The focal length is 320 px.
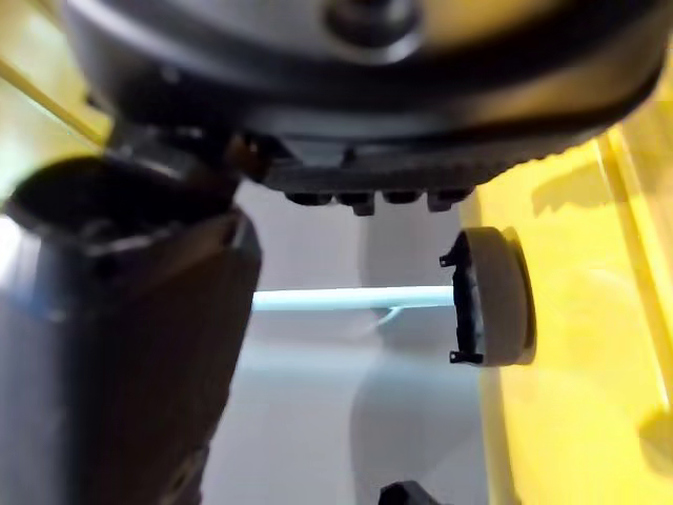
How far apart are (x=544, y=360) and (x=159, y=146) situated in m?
0.26

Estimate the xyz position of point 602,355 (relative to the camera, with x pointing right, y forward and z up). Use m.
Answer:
(0.122, 0.150, -0.045)

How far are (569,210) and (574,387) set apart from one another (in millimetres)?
99

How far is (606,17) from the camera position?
41mm

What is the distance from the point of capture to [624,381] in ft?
0.44

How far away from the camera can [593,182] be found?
0.15 meters

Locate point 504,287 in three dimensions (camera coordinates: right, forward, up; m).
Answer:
(0.123, 0.244, -0.022)

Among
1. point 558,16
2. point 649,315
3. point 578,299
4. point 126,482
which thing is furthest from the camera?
point 578,299

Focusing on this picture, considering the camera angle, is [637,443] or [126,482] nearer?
[126,482]

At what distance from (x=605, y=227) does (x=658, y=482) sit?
10.1 centimetres

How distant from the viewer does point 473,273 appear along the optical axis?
248 mm

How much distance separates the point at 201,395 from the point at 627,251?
0.16 meters

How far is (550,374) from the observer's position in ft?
0.69

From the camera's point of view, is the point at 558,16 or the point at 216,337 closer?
the point at 558,16

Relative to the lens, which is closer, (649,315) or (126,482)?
(126,482)

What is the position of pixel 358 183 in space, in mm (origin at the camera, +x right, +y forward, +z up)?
(3, 73, 17)

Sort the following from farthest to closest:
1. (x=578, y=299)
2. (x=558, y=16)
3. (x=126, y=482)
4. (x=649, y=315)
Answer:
(x=578, y=299) → (x=649, y=315) → (x=126, y=482) → (x=558, y=16)

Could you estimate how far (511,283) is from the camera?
9.63 inches

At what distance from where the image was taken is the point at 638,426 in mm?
124

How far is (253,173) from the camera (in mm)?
62

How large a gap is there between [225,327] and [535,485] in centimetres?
29.6

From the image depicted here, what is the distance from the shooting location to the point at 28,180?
0.154 feet

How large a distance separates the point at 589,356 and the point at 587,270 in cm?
4.3
